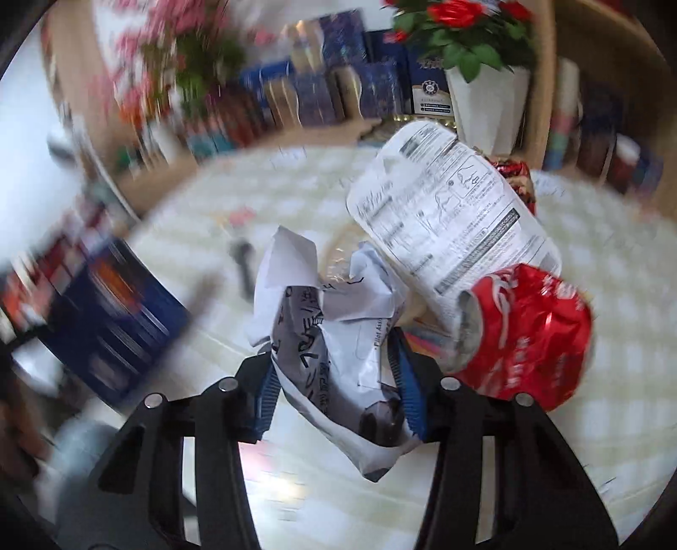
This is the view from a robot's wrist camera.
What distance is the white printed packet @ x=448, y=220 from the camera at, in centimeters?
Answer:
17.0 centimeters
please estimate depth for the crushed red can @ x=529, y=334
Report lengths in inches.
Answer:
4.9 inches
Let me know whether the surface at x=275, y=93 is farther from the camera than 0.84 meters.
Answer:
no
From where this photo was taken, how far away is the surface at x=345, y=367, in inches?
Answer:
3.9 inches
